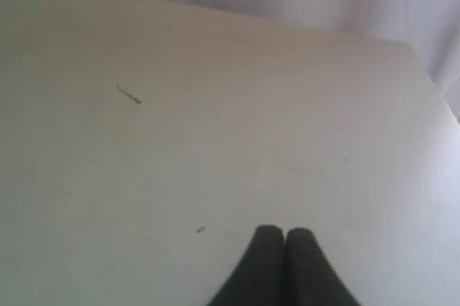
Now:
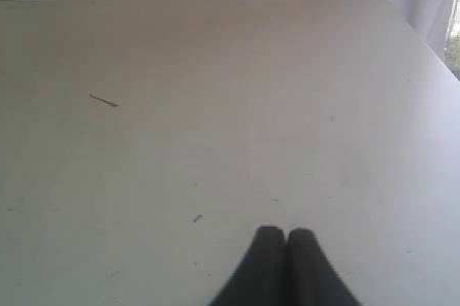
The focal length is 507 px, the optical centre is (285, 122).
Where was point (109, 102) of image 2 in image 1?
[135, 99]
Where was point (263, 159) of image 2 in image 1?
[273, 185]
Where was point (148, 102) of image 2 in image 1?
[172, 106]
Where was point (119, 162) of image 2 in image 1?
[135, 159]
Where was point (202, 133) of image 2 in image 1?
[219, 148]
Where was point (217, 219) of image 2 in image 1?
[219, 235]
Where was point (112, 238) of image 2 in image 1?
[117, 232]
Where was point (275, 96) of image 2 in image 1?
[294, 126]
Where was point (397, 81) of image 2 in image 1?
[413, 137]
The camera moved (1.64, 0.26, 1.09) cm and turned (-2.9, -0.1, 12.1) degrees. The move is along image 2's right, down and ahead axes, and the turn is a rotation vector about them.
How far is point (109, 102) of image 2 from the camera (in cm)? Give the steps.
Same point in image 1: (135, 99)
Lens distortion: small
Without the rotation = (135, 99) rotated by (2.9, 0.1, -12.1) degrees = (131, 105)
Parallax in x = 131 - 109 = 22 px
Pixels from centre = 131 - 285 = -154 px
Depth = (focal length · move right - pixels from centre · move ahead) / parallax = (507 · 1.64 - (-154) · 1.09) / 22 = (831.48 - (-167.86)) / 22 = 999.34 / 22 = 45.4 cm
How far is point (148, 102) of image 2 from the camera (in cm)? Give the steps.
Same point in image 1: (172, 106)
Lens distortion: small
Without the rotation = (172, 106) rotated by (2.9, 0.1, -12.1) degrees = (169, 104)
Parallax in x = 169 - 148 = 21 px
Pixels from centre = 169 - 285 = -116 px
Depth = (focal length · move right - pixels from centre · move ahead) / parallax = (507 · 1.64 - (-116) · 1.09) / 21 = (831.48 - (-126.44)) / 21 = 957.92 / 21 = 45.6 cm
